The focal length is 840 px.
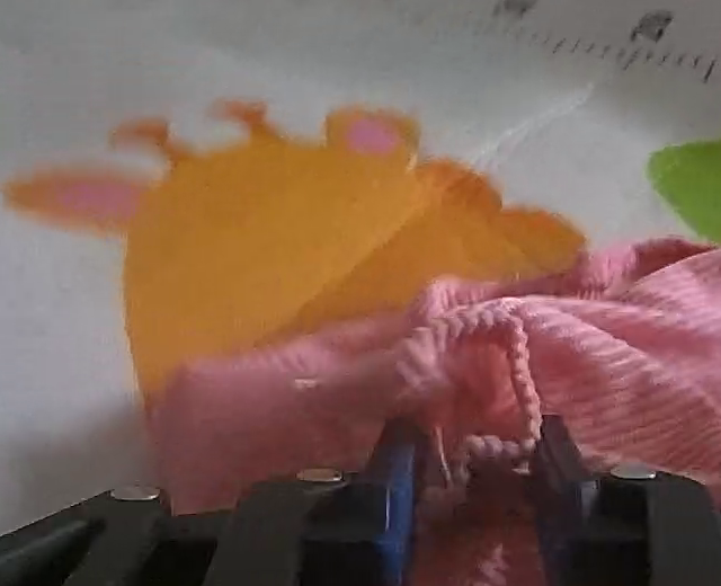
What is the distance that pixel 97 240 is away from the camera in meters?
0.25

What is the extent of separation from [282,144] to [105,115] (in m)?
0.07

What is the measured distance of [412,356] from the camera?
150 mm

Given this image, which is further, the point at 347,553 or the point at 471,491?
the point at 471,491

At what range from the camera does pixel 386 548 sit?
9.4 centimetres

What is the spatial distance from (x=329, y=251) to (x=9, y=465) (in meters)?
0.12

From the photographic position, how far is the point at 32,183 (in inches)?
10.68

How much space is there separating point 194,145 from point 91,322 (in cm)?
9.2

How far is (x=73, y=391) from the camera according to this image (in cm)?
21.2

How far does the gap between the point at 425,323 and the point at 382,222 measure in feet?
0.40

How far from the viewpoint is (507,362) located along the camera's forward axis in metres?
0.15

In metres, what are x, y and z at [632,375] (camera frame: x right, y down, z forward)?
(0.050, 0.016, 0.150)

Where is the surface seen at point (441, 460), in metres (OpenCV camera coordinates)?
(0.013, 0.028, 0.139)

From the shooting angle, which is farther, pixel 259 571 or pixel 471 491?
pixel 471 491

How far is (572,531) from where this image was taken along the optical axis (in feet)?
0.32

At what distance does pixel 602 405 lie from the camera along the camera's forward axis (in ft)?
0.49

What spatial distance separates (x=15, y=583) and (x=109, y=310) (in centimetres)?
15.6

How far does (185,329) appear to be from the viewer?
0.758 ft

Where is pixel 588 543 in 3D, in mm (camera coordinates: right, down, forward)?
(26, 30, 94)

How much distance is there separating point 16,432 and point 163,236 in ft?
0.27
